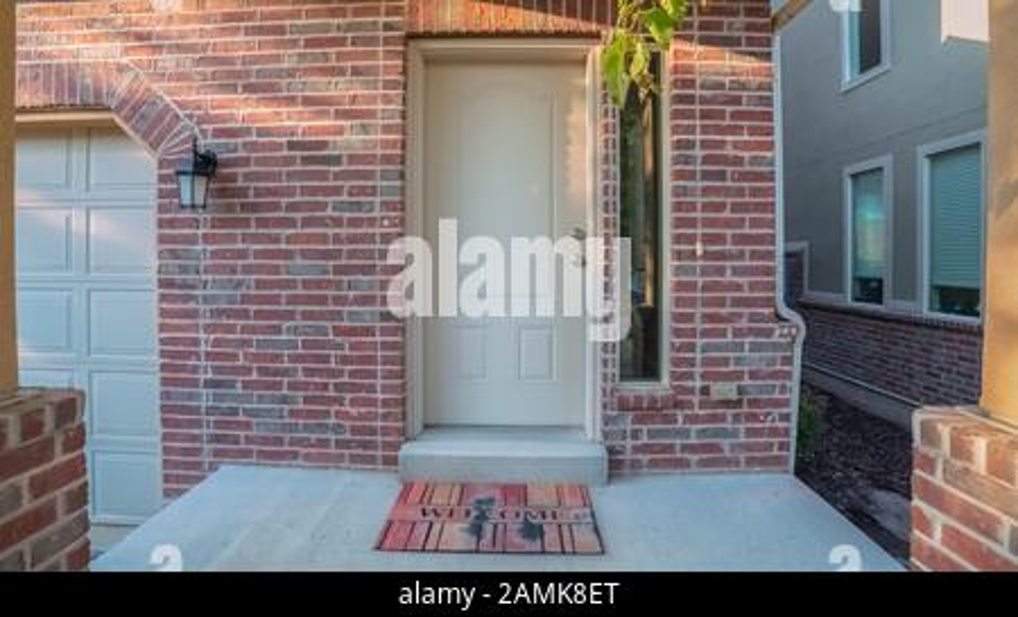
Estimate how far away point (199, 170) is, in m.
3.361
